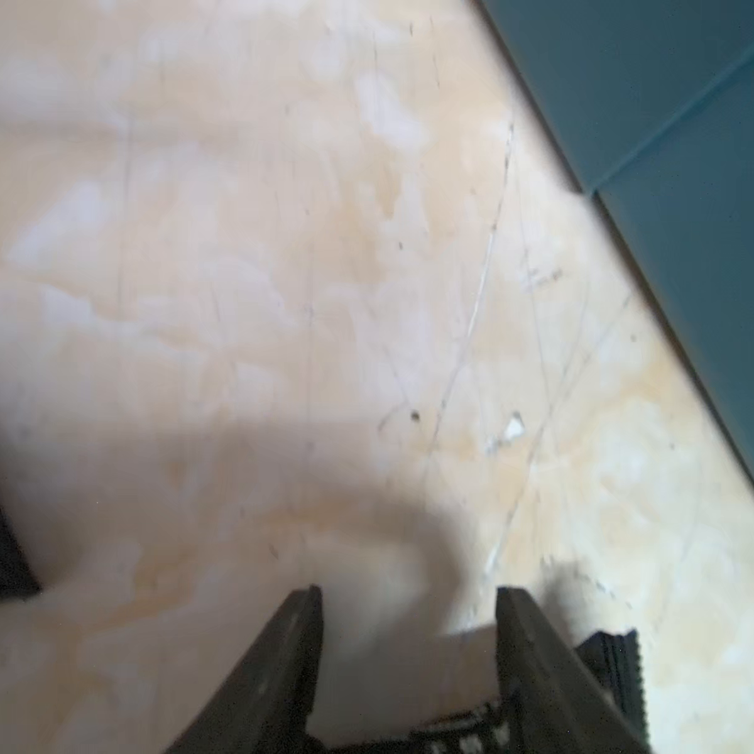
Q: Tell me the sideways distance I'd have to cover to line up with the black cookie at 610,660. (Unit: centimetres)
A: 4.8 centimetres to the right
